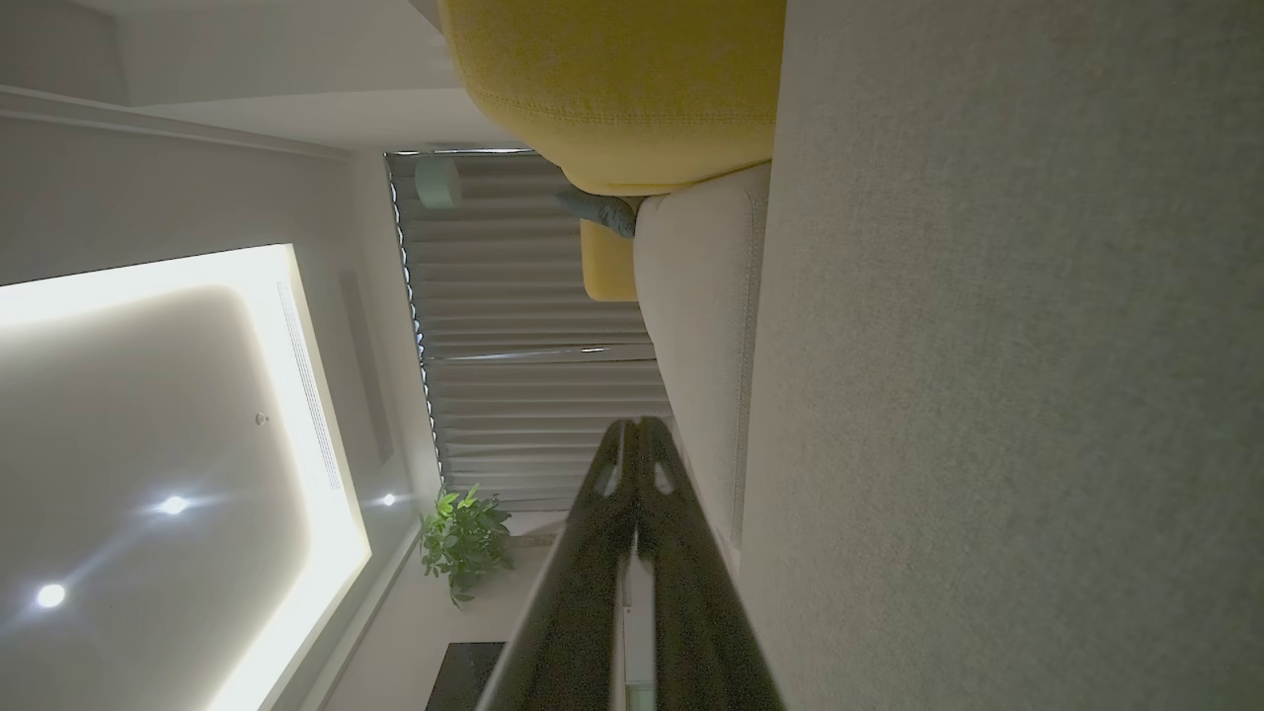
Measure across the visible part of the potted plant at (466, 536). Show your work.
Physical size ≈ 68.8 cm
Edge pixels: (425, 569), (501, 510)
Apparent size = √((501 − 425)² + (569 − 510)²) = 96 px
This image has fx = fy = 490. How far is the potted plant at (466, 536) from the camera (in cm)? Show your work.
Distance from the camera = focal length × physical size / apparent size = 490 × 68.8 / 96 = 351.2 cm
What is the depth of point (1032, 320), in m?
0.137
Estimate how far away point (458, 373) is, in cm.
401.4
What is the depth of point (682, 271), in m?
0.915
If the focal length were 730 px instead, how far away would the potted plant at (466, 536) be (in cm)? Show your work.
Distance from the camera = focal length × physical size / apparent size = 730 × 68.8 / 96 = 523.2 cm
